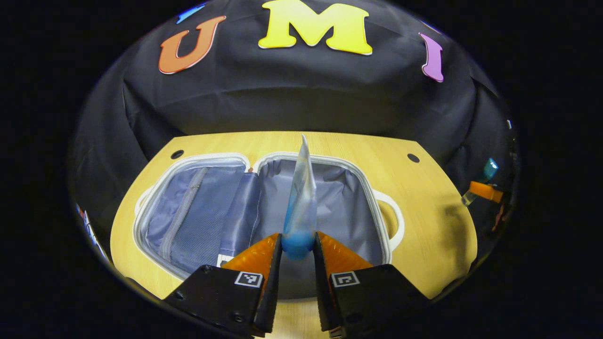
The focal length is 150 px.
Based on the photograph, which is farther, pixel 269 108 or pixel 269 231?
pixel 269 108

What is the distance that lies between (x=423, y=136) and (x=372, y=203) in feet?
2.058

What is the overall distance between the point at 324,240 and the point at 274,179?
0.702ft

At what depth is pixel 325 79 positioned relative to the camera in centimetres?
37.1

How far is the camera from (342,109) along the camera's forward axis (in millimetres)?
457

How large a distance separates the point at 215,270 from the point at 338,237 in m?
0.209

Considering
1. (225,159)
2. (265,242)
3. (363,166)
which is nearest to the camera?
(265,242)

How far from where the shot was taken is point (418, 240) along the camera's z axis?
229mm

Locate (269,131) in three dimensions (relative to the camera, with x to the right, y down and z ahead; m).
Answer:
(-0.113, -0.170, 0.519)

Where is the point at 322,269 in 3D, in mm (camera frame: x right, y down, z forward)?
(14, 70, 77)

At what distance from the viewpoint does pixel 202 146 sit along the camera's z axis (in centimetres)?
43.7

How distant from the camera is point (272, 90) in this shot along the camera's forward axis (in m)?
0.396

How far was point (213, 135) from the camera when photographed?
49.2 centimetres

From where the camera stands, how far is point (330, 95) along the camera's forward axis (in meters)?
0.415

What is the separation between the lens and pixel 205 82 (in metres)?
0.341

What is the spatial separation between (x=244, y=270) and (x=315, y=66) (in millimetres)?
508

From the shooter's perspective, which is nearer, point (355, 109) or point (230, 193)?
point (230, 193)
